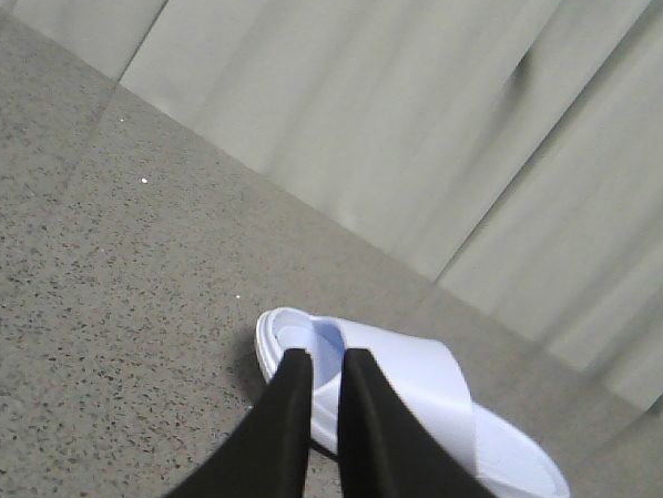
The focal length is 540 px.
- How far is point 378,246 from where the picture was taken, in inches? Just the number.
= 26.6
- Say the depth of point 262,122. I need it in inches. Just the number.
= 23.9
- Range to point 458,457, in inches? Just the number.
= 12.1
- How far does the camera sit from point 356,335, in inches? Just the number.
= 12.9
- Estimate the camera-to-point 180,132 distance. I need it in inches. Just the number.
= 22.7
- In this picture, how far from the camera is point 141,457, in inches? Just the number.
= 8.9
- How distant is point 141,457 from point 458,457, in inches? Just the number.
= 6.7
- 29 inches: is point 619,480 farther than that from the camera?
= no
